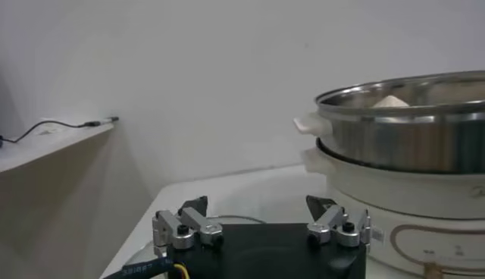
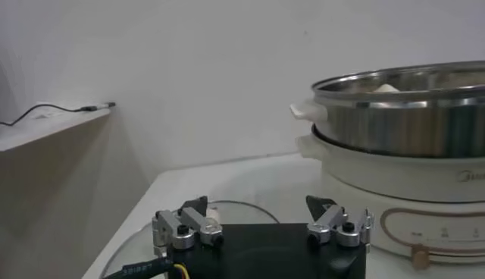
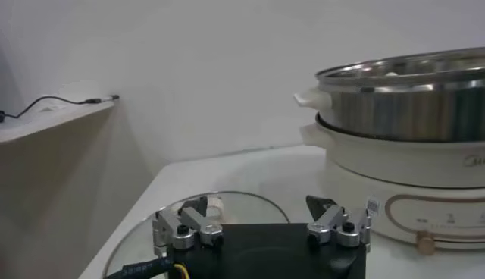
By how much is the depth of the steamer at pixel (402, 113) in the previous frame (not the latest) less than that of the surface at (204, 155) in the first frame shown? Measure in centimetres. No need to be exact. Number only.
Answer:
46
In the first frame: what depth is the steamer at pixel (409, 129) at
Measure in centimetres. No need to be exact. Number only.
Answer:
25
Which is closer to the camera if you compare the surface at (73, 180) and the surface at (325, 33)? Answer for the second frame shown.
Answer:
surface at (325, 33)
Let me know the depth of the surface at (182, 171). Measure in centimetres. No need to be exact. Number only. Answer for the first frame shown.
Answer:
73
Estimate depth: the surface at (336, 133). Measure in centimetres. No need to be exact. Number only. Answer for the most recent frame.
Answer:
34
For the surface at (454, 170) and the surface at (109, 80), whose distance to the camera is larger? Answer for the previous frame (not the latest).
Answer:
surface at (109, 80)
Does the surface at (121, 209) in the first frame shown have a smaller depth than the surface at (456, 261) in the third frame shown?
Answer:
No
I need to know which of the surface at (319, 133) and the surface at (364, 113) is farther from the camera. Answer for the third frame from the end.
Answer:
surface at (319, 133)
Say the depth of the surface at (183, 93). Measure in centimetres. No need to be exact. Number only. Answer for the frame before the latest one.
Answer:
68
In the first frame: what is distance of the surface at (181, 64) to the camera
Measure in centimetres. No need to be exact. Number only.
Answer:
66
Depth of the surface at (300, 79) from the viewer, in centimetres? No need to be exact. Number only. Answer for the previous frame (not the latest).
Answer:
67
